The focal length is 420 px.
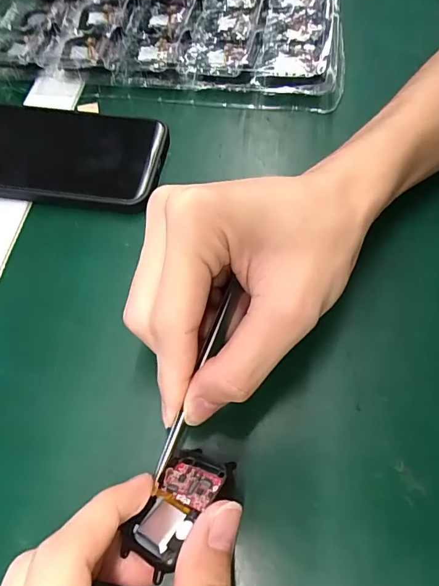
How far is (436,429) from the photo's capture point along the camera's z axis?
0.642ft

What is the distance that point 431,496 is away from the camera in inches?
7.25

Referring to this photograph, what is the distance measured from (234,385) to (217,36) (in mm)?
292

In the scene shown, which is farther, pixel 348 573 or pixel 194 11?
pixel 194 11

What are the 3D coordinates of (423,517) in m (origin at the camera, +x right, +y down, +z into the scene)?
(0.088, 0.096, 0.181)

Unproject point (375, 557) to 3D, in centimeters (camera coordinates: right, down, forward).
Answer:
(6.5, 10.9, 17.6)

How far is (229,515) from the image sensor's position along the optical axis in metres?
0.155

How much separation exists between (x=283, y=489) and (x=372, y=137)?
0.179 meters

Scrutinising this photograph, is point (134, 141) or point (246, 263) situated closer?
point (246, 263)

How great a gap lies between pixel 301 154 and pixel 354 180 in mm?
107

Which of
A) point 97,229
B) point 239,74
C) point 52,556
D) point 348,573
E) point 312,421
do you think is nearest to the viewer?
point 52,556

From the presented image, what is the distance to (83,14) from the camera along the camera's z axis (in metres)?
0.358

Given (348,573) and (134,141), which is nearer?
(348,573)

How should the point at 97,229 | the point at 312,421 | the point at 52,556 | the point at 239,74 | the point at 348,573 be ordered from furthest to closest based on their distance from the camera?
the point at 239,74 > the point at 97,229 > the point at 312,421 > the point at 348,573 > the point at 52,556

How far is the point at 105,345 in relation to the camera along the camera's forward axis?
224 millimetres

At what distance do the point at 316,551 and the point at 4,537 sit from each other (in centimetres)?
13.3

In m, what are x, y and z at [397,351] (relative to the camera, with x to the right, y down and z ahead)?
(0.092, 0.030, 0.215)

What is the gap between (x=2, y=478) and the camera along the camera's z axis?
0.197m

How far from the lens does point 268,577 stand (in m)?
0.175

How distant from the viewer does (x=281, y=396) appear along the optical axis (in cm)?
20.9

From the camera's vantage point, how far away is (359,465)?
194 millimetres

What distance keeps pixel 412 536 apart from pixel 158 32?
0.372m

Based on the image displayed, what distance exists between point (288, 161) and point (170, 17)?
0.561ft
